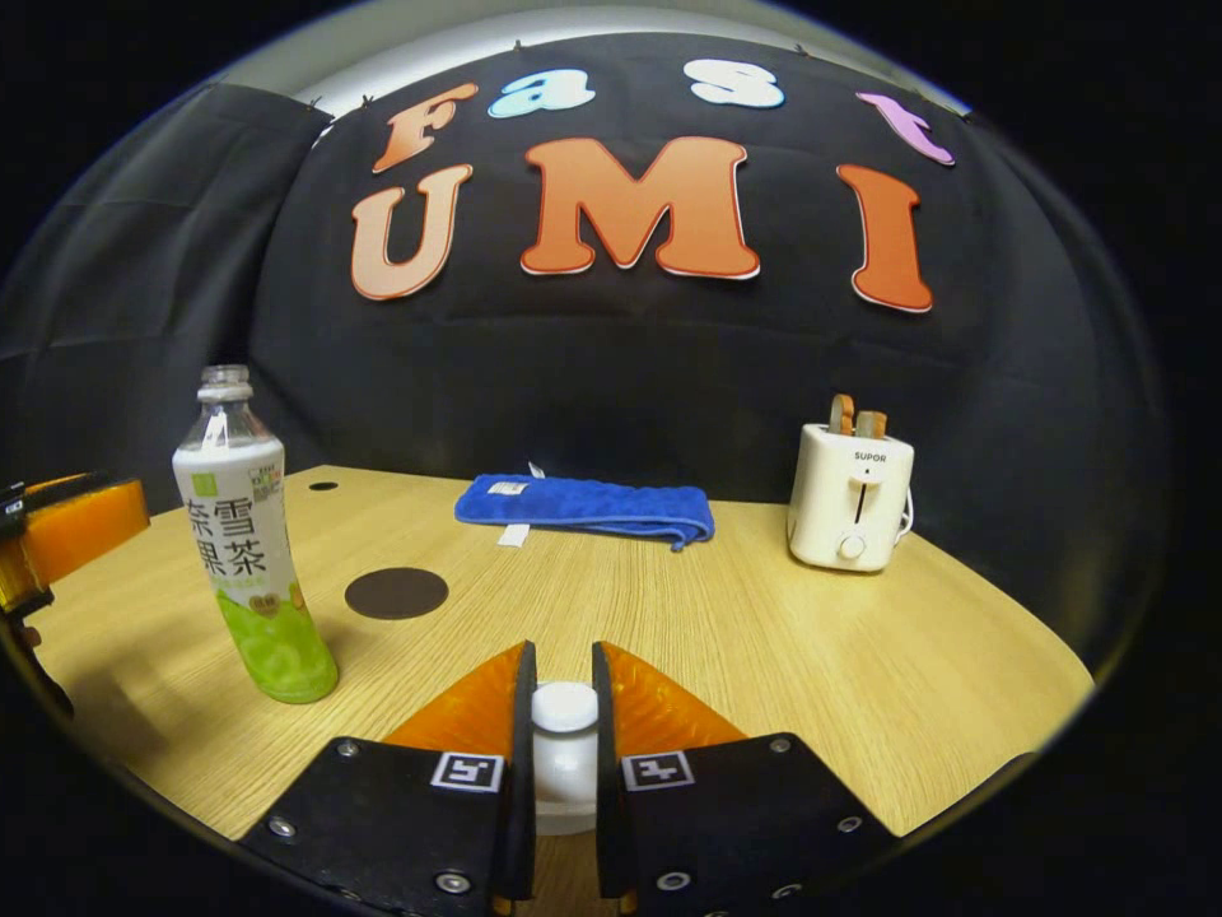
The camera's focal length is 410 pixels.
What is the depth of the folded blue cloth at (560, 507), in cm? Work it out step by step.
Real size: about 34.4 cm
Opposite edges: (458, 499), (714, 521)
Size in pixels = sqrt((714 - 458)^2 + (521 - 499)^2) = 257 px
Distance from the camera = focal length * real size / size in pixels = 410 * 34.4 / 257 = 54.9 cm
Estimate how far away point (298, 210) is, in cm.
56.7
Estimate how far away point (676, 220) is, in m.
0.48
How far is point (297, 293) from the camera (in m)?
0.65
